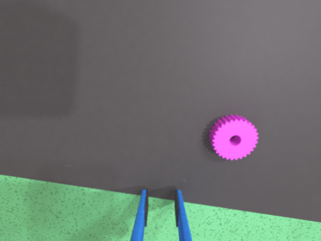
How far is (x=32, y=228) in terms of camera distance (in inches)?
4.99

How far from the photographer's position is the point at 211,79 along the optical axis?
0.294 ft

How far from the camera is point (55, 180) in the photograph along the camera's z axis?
11.2 centimetres

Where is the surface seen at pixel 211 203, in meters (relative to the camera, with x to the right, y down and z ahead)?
(0.032, 0.052, 0.115)

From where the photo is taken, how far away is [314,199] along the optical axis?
11.2cm

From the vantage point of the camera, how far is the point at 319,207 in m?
0.114

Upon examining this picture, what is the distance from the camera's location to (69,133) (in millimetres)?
101

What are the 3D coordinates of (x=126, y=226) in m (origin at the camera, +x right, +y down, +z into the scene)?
(-0.023, 0.071, 0.124)

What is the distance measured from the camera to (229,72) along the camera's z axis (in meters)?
0.088

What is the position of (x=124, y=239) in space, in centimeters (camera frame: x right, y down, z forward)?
(-2.5, 8.3, 12.8)

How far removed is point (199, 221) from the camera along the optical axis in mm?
121

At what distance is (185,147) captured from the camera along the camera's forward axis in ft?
0.336
